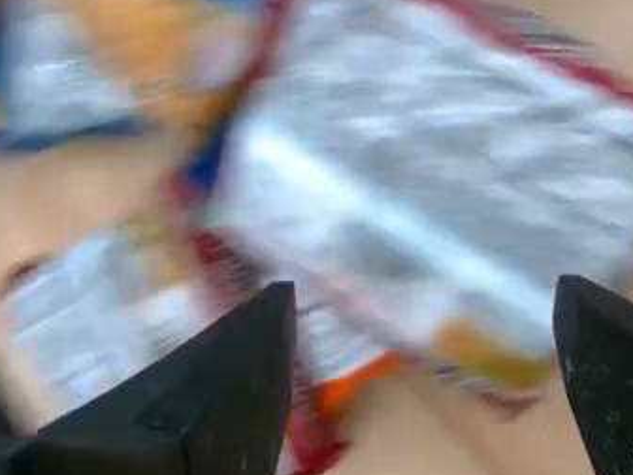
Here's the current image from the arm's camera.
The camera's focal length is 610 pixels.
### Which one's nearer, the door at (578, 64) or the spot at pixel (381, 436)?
No door visible

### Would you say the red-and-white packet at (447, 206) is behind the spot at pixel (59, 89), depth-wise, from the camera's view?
No

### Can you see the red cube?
No

